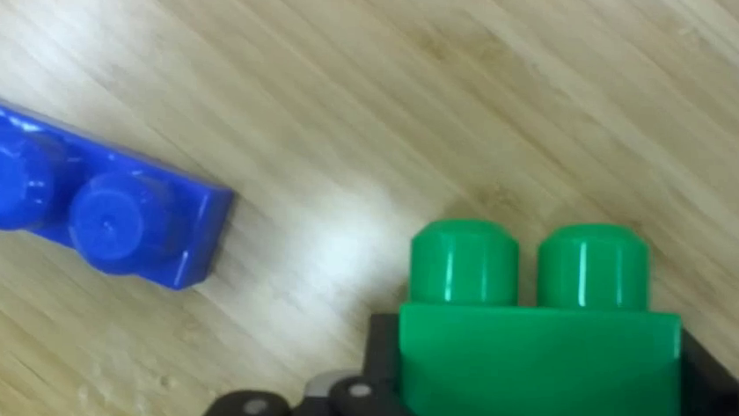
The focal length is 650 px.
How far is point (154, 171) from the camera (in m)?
0.180
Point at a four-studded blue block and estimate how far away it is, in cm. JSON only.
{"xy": [40, 181], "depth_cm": 16.5}
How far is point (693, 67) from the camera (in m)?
0.187
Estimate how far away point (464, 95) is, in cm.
19.2
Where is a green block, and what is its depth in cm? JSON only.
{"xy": [548, 379], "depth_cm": 14.0}
